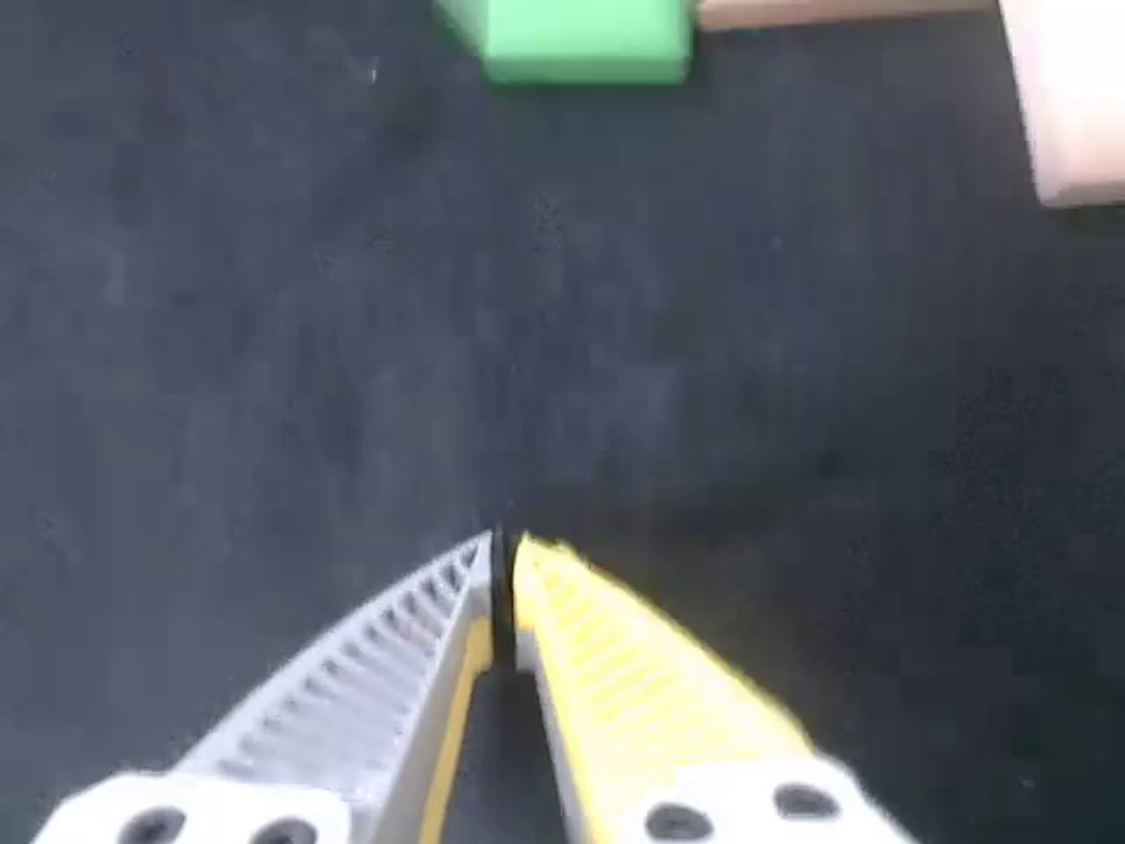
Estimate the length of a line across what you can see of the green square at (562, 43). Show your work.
Real size ≈ 3.9 cm
Opposite edges: (464, 43), (693, 43)
Apparent size = 693 - 464 = 229 px
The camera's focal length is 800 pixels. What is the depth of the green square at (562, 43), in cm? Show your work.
Distance from the camera = focal length · real size / apparent size = 800 · 3.9 / 229 = 13.6 cm
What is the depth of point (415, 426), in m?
0.130
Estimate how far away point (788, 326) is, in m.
0.128
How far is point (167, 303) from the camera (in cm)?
13.3
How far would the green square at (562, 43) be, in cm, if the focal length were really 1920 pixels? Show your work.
Distance from the camera = focal length · real size / apparent size = 1920 · 3.9 / 229 = 32.7 cm
